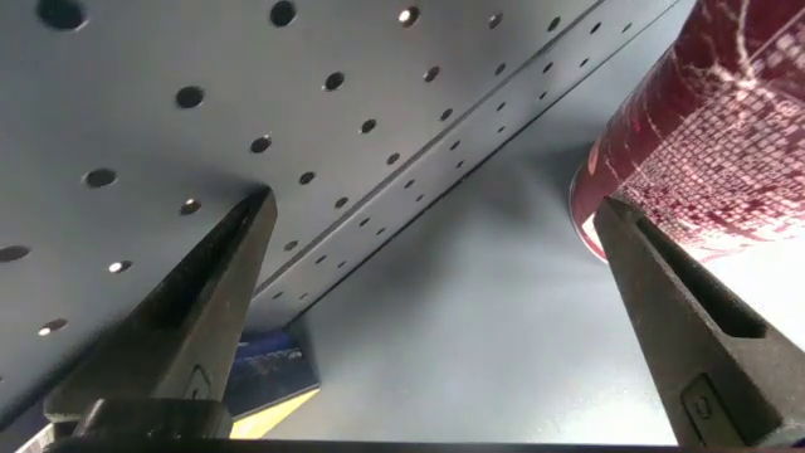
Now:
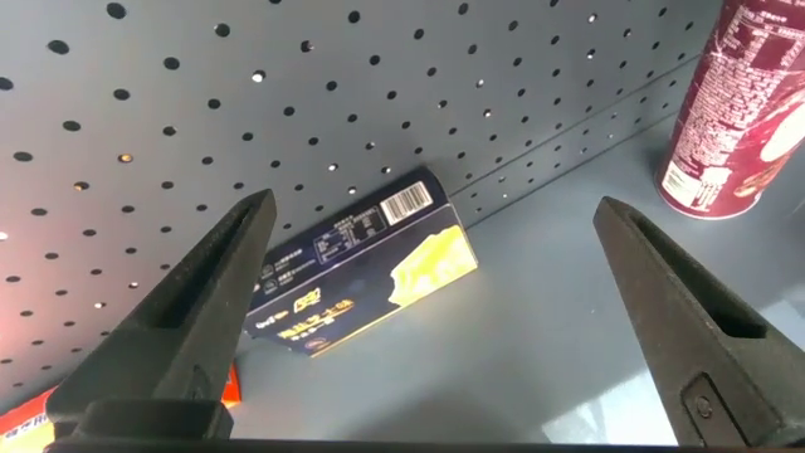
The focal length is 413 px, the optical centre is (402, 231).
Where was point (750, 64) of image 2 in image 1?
out of view
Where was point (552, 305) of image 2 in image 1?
[441, 439]
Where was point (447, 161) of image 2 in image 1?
hidden
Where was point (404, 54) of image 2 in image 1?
out of view
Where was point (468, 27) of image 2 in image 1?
out of view
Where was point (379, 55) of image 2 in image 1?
out of view
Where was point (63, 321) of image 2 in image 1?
out of view
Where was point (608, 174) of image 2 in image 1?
[504, 191]
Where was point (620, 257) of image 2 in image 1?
on the gripper
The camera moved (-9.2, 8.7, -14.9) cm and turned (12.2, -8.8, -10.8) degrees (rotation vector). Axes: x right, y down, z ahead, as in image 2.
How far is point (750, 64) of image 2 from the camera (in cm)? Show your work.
Match in image 1: out of view, so can't triangulate
Depth ~ 19.7 cm
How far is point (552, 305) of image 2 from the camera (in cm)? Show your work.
Match in image 1: (441, 439)
Lens distortion: small
Corrected for the turn = (441, 439) rotated by (-12.2, 8.8, 10.8) degrees = (461, 582)
Disparity in y = 582 - 305 = 277 px
Pixels from centre = 582 - 231 = 351 px
Depth = (focal length * move down - pixels from centre * move ahead) / disparity = (413 * 8.7 - 351 * (-14.9)) / 277 = (3593.1 - (-5229.9)) / 277 = 8823 / 277 = 31.9 cm
